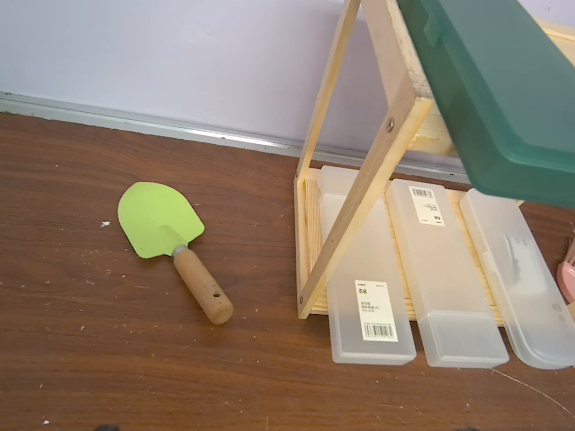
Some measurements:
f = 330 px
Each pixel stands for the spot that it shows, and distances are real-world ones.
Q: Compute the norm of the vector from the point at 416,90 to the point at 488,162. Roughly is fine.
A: 4 centimetres
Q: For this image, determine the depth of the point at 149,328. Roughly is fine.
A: 29 centimetres
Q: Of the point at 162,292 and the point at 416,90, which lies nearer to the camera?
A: the point at 416,90
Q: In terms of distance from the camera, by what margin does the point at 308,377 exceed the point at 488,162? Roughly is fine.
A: 16 centimetres
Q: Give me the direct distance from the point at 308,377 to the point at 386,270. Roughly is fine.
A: 12 centimetres
